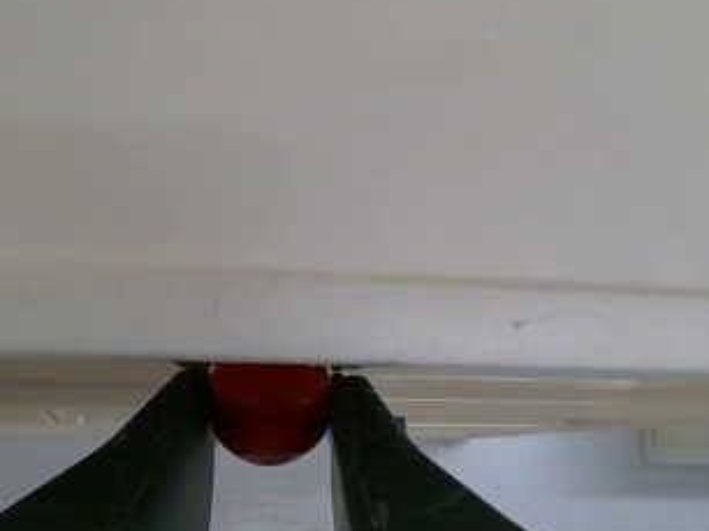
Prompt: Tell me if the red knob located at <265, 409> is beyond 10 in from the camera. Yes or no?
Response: No

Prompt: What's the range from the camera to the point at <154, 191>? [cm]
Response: It's about 9.9 cm away.

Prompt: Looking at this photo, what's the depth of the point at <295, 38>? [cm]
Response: 10.7 cm.

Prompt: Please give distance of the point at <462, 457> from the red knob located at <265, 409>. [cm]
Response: roughly 23.3 cm

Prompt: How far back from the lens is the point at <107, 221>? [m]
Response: It's about 0.097 m away.

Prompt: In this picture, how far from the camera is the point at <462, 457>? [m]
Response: Close to 0.351 m.

